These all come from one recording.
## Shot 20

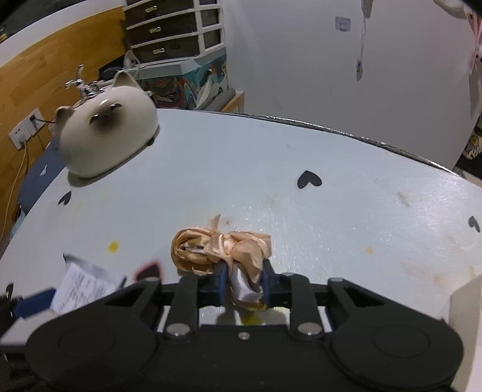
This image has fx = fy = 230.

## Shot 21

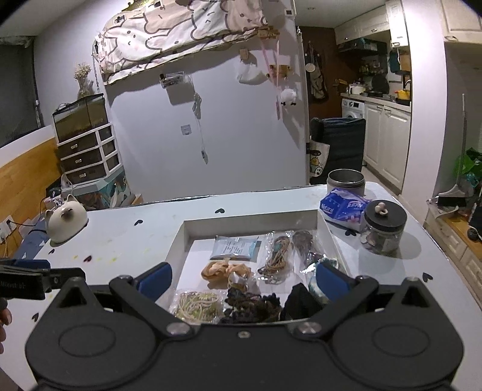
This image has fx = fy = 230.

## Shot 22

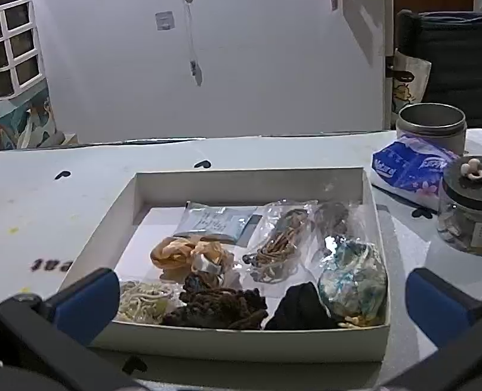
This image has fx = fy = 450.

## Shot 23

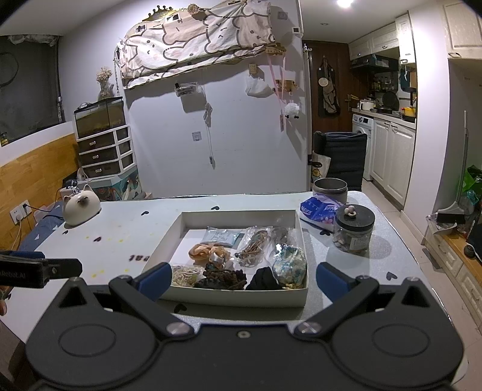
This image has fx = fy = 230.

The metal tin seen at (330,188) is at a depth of 27 inches.
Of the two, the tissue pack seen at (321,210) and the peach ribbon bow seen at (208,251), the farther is the tissue pack.
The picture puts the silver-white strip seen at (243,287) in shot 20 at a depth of 5 inches.
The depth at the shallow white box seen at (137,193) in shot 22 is 24 inches.
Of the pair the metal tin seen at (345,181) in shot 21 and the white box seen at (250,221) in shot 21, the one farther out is the metal tin.
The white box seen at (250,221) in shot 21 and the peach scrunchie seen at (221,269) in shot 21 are 6 inches apart.
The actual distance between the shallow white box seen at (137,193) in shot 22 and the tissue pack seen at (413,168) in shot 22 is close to 15 inches.
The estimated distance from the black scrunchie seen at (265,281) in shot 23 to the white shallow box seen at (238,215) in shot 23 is 10 inches.
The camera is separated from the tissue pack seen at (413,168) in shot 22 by 22 inches.
